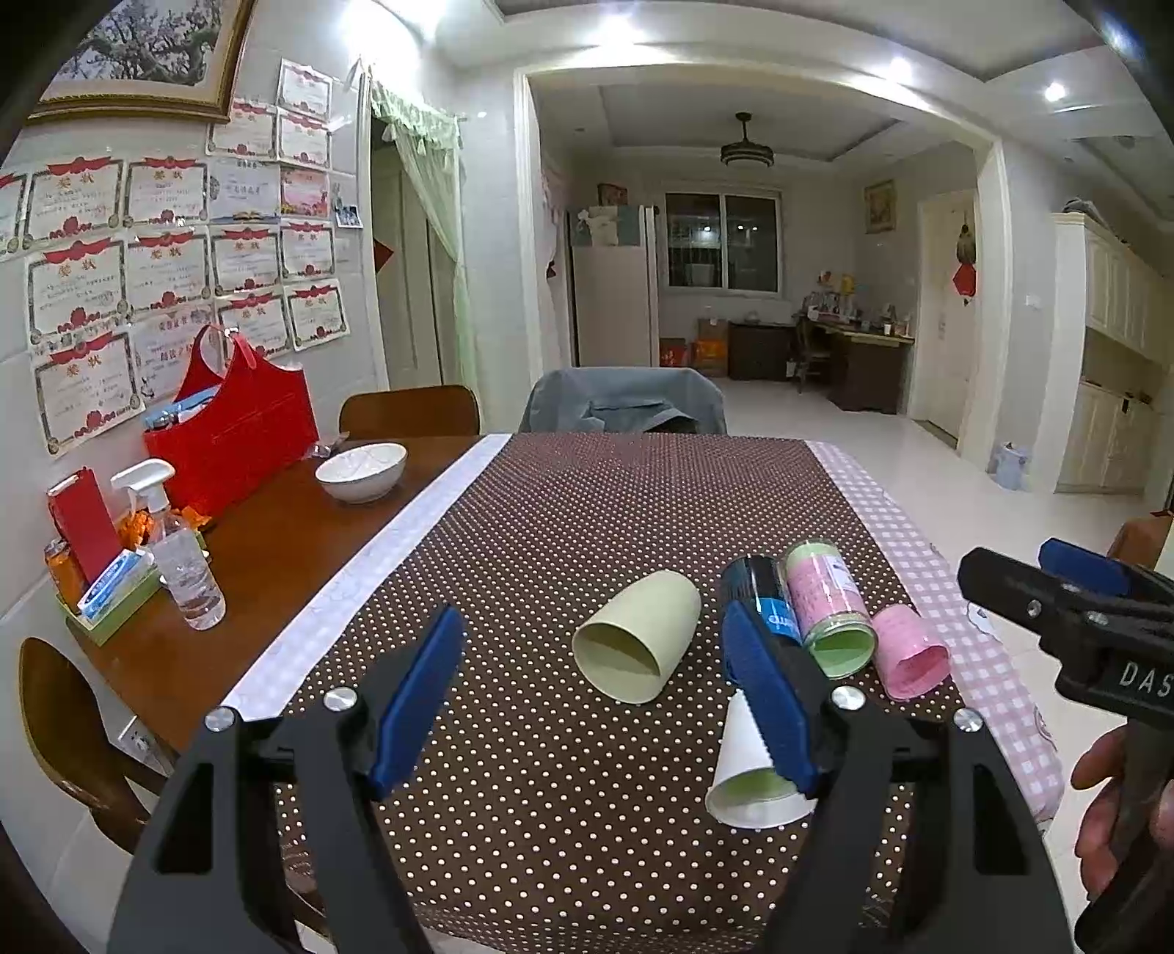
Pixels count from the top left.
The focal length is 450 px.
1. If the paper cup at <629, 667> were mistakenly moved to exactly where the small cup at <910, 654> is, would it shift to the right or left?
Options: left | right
right
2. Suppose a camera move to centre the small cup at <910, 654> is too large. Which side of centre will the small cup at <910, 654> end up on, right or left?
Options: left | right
left
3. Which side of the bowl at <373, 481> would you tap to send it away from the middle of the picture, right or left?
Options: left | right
right
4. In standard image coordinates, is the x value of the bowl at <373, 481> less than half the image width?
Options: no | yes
yes
